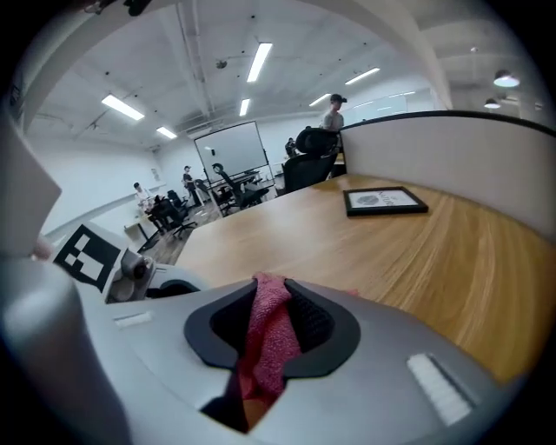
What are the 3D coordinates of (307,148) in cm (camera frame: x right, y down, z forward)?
(17.3, -39.3, 67.9)

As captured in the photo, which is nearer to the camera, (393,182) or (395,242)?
(395,242)

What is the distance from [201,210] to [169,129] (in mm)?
3498

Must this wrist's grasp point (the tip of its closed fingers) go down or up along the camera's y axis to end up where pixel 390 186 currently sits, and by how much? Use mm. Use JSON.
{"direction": "up", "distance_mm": 166}

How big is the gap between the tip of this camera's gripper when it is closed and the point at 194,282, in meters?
0.12

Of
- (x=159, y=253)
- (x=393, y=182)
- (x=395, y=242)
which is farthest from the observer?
(x=159, y=253)

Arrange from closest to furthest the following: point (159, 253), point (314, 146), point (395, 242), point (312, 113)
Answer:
point (395, 242) < point (314, 146) < point (159, 253) < point (312, 113)

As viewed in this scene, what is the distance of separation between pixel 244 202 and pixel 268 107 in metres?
4.73

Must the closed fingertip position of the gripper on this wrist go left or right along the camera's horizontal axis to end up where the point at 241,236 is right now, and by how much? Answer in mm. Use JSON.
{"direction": "left", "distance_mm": 89}

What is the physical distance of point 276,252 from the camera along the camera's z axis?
254 millimetres

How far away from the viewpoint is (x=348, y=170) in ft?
2.16

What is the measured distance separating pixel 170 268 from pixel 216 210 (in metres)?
4.03

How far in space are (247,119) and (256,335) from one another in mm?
6093

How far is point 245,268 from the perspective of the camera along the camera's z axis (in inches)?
9.20

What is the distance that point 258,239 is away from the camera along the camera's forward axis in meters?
0.31

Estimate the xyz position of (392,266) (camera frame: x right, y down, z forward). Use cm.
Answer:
(16.7, 7.0, 14.8)

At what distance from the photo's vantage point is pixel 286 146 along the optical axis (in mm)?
5222

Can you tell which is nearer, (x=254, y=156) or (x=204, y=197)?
(x=254, y=156)

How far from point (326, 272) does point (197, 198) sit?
6.22 metres

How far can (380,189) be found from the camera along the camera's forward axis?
352 millimetres

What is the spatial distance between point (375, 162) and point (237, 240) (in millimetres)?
642

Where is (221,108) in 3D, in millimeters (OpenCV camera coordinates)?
(-2104, -4183, 3916)

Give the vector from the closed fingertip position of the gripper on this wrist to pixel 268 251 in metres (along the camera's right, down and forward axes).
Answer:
(-0.010, 0.016, 0.157)

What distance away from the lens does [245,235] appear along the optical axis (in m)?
0.35

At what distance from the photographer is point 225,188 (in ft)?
10.19

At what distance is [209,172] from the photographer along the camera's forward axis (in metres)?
2.31
